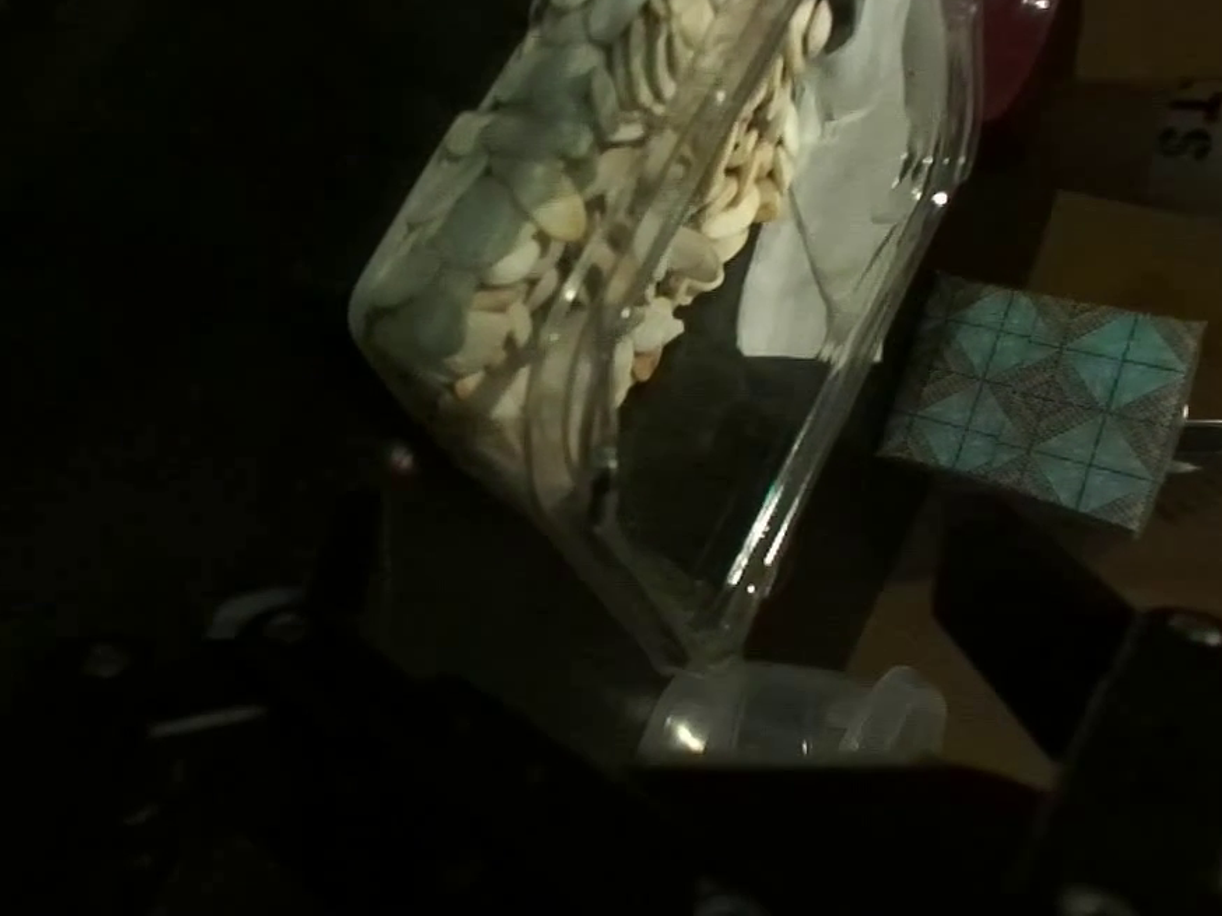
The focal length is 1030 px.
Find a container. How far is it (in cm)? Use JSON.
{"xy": [754, 715], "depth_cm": 38.0}
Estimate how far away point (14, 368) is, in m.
0.149
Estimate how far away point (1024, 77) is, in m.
0.510
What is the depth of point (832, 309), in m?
0.425
